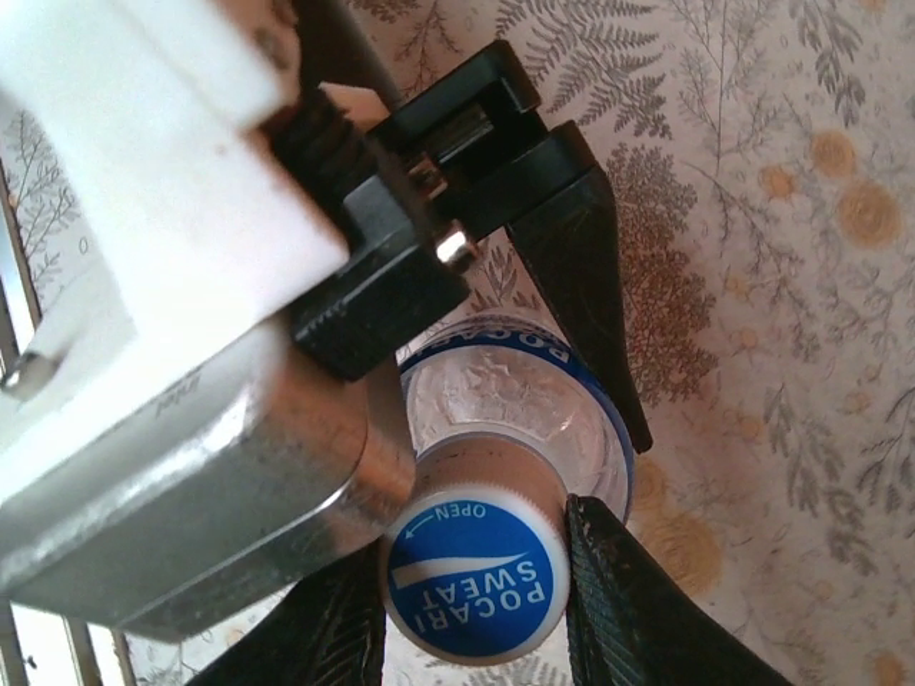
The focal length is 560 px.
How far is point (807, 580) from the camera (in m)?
0.28
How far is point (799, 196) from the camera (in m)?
0.31
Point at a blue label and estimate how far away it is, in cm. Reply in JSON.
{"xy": [468, 568], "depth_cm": 7.9}
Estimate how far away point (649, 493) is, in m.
0.28
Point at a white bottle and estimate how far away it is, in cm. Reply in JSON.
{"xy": [491, 403], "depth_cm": 12.1}
